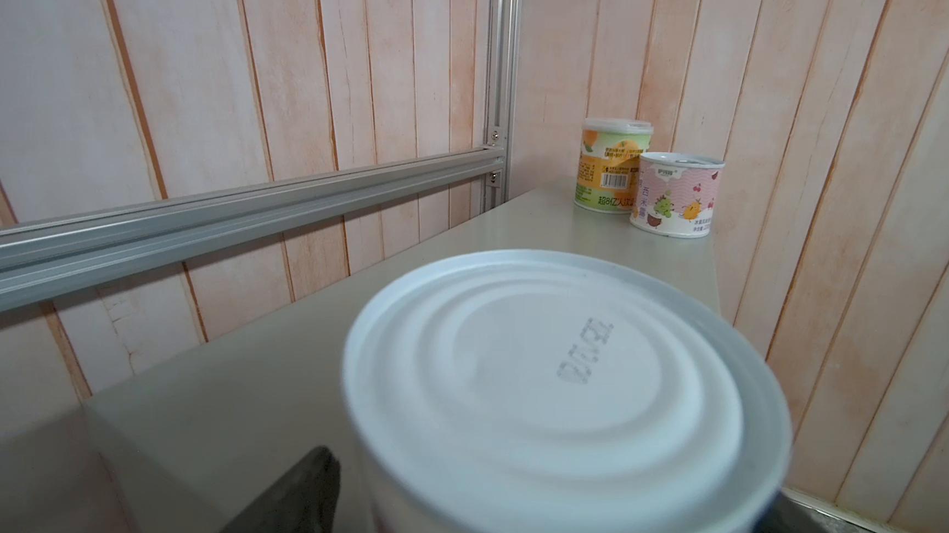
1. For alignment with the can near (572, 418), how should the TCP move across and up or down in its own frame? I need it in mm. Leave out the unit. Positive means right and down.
(9, -41)
